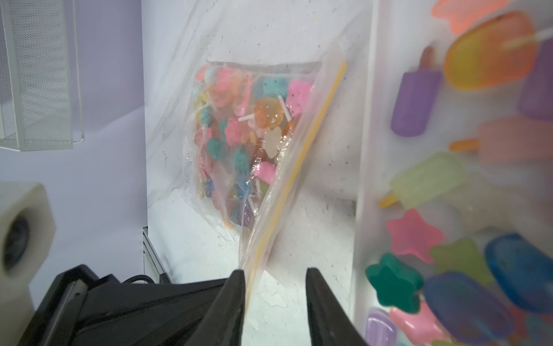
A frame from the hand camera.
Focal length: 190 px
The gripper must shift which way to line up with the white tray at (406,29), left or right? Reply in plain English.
The white tray at (406,29) is positioned to the gripper's right.

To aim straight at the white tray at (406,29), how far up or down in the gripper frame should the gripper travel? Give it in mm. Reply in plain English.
Viewed through the wrist-mounted camera, the white tray at (406,29) is displaced vertically from the gripper's boresight by 102 millimetres up.

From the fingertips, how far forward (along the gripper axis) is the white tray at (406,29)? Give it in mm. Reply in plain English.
The gripper's remaining advance to be level with the white tray at (406,29) is 45 millimetres.

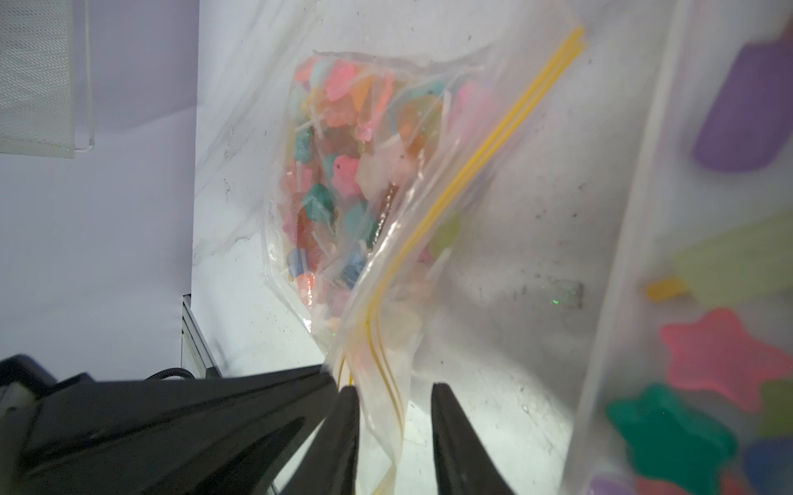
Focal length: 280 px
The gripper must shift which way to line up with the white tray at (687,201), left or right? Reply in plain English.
The white tray at (687,201) is positioned to the gripper's right.

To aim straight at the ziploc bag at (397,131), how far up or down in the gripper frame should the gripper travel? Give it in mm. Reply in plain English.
Viewed through the wrist-mounted camera, the ziploc bag at (397,131) is displaced vertically from the gripper's boresight by 72 millimetres up.

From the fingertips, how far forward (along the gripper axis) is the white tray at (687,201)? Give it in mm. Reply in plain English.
The gripper's remaining advance to be level with the white tray at (687,201) is 9 millimetres.

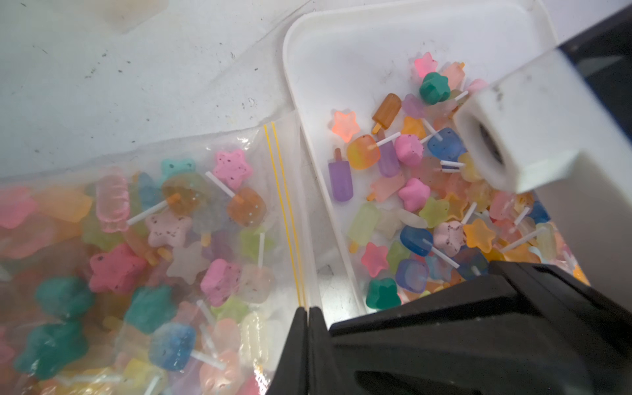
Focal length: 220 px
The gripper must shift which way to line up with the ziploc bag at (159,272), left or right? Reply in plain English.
The ziploc bag at (159,272) is positioned to the gripper's left.

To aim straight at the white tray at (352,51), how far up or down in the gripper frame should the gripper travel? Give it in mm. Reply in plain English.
Viewed through the wrist-mounted camera, the white tray at (352,51) is displaced vertically from the gripper's boresight by 103 millimetres up.

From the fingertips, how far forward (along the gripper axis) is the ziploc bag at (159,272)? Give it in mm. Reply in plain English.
The gripper's remaining advance to be level with the ziploc bag at (159,272) is 25 millimetres.

